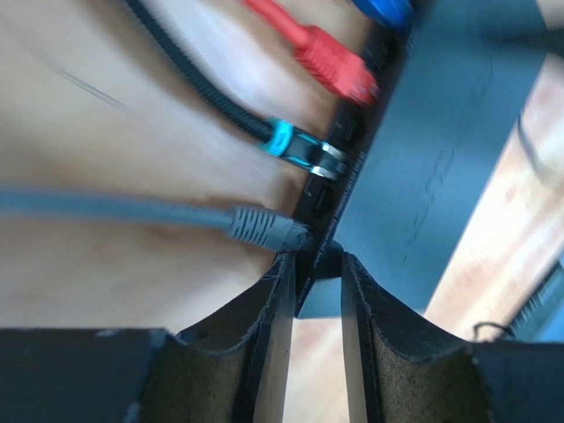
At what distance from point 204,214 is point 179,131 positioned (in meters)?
0.028

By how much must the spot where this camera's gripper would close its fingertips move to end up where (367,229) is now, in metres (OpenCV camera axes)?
(0.021, -0.013, 0.004)

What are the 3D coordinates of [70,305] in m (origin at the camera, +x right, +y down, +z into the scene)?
(-0.064, 0.029, 0.122)

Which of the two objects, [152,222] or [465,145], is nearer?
[152,222]

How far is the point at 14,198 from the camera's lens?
0.103 metres

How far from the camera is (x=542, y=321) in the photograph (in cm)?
48.0

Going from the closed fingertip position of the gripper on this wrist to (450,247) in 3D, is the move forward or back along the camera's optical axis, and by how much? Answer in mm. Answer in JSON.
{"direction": "forward", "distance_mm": 44}

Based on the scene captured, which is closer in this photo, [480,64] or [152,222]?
[152,222]

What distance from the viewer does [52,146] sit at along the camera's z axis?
103 millimetres

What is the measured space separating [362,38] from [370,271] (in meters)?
0.094

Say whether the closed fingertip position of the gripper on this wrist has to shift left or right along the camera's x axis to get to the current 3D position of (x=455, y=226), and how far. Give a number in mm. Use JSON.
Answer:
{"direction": "right", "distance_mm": 75}

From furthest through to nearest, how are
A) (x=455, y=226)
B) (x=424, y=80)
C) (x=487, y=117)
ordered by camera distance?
(x=455, y=226)
(x=487, y=117)
(x=424, y=80)

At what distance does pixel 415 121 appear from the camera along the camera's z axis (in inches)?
5.64

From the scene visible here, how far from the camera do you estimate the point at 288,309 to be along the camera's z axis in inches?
4.46

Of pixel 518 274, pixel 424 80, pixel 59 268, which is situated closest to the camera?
pixel 59 268

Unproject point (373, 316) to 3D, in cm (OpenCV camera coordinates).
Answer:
(2.0, 2.3, 8.3)

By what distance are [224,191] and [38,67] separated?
61mm

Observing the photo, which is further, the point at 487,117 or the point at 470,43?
the point at 487,117

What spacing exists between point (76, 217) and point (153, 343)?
0.092 m

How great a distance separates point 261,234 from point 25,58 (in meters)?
0.081

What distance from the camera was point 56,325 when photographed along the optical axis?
0.122m

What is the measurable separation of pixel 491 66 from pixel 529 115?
0.123 m

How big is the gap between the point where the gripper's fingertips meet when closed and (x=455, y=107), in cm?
8.6

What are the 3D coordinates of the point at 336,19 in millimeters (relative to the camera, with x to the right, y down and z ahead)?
(20, -68, 134)

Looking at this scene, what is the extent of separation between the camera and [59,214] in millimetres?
110

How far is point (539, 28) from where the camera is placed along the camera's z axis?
12.0cm

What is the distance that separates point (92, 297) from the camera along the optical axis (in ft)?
0.409
